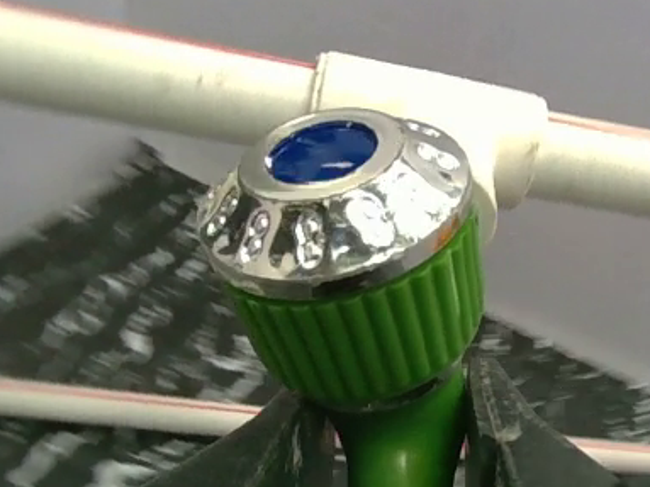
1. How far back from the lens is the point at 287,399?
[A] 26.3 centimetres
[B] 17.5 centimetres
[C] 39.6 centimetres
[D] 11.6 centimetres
[D]
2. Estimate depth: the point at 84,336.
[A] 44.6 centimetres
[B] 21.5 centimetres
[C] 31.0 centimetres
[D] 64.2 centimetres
[D]
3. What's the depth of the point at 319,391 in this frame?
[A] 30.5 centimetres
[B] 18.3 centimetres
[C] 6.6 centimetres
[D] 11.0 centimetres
[D]
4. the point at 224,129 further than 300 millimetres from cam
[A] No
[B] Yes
[A]
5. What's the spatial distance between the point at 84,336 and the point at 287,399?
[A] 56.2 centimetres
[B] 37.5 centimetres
[A]
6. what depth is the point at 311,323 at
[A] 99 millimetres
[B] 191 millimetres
[A]
